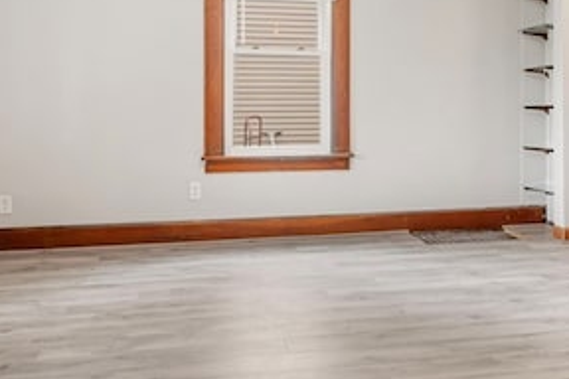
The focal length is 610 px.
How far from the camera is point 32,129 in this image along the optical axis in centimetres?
425

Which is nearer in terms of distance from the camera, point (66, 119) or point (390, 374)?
point (390, 374)

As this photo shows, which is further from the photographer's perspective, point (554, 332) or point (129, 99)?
point (129, 99)

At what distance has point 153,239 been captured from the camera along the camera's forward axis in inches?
175

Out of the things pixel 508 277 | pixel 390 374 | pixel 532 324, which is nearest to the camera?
pixel 390 374

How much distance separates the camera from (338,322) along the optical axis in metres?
2.84

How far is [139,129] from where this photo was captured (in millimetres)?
4360

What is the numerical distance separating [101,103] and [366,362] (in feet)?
9.04

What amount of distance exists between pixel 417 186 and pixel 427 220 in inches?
10.6

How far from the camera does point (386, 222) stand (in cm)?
471

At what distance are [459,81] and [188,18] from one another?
6.98 feet

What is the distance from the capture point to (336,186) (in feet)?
15.2

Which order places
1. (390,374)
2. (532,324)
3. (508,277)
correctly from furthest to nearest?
1. (508,277)
2. (532,324)
3. (390,374)

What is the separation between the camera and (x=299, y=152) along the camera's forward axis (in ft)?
15.1

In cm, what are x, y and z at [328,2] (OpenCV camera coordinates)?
(34, -142, 450)

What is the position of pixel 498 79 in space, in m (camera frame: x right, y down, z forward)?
(1.73, -0.88, 4.75)

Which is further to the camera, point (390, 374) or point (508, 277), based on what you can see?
point (508, 277)

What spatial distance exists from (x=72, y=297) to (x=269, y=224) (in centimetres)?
164

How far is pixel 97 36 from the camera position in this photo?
424 cm

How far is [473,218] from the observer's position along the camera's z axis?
479cm

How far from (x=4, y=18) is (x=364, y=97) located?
2.55 m

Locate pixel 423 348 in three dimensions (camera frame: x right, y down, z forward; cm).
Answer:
(57, 63, 253)

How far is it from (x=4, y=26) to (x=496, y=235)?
3771 mm
